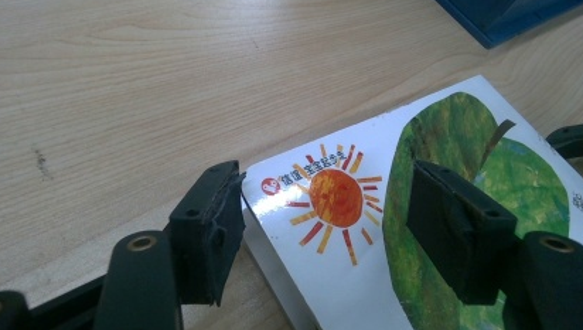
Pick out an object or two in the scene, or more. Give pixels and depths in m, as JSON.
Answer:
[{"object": "book", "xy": [399, 241], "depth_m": 0.106}]

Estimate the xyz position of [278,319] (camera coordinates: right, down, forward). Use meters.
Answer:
(-0.005, 0.061, 0.121)

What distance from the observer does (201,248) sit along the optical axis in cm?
6.9

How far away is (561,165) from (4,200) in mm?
263

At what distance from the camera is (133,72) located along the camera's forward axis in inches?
6.20

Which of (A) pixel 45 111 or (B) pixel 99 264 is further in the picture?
(A) pixel 45 111

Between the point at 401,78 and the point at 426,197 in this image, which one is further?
the point at 401,78

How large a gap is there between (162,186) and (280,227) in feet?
0.21

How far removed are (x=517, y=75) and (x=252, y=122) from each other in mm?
214

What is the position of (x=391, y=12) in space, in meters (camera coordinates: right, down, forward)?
(0.077, -0.117, 0.234)

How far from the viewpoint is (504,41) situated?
0.817 feet

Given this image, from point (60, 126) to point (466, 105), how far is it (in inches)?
8.19

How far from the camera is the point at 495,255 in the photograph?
67mm

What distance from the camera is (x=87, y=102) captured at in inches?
5.68

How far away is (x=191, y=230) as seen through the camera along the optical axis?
0.07 m

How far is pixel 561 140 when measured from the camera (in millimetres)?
174

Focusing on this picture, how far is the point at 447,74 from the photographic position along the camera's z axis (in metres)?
0.22

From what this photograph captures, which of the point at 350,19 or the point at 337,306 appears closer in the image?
the point at 337,306
